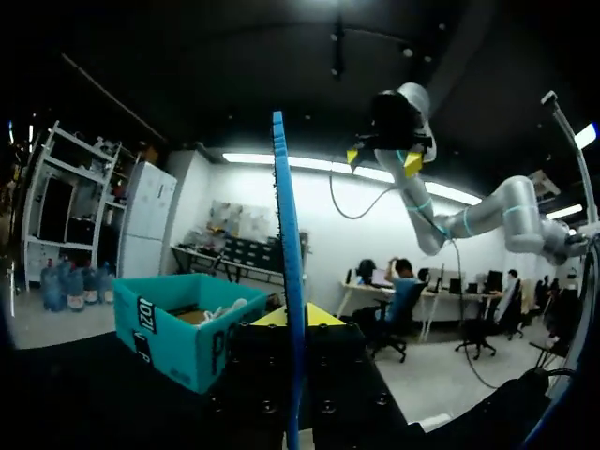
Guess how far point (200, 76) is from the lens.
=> around 201 centimetres
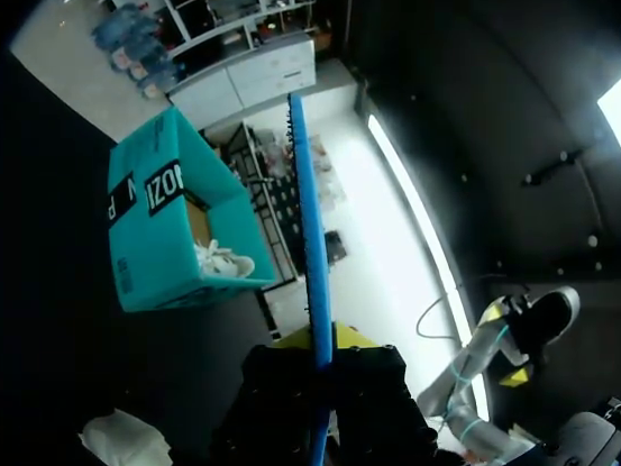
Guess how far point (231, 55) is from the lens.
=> around 211 centimetres
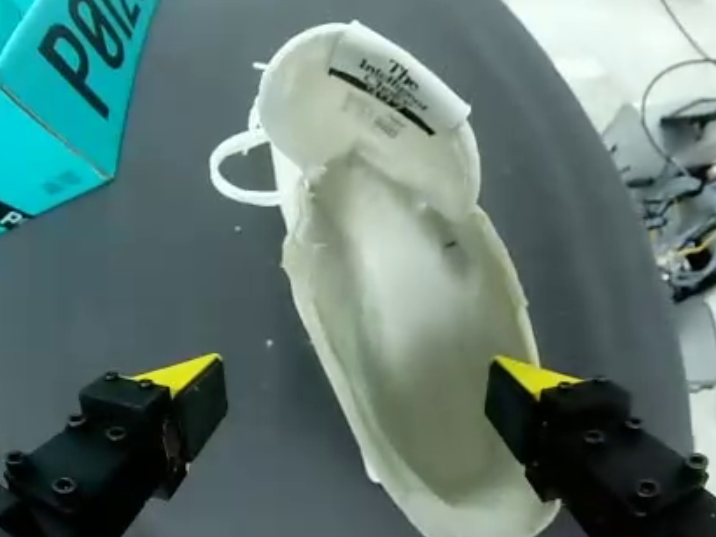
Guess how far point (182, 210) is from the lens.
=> around 25 centimetres
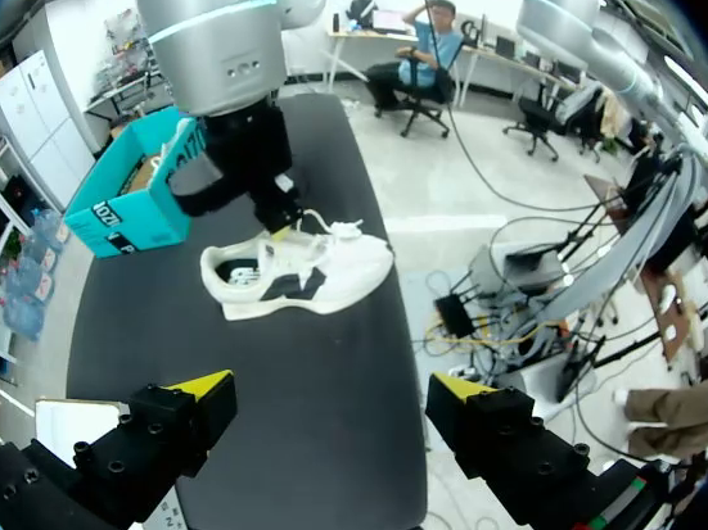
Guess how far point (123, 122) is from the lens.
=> around 192 centimetres
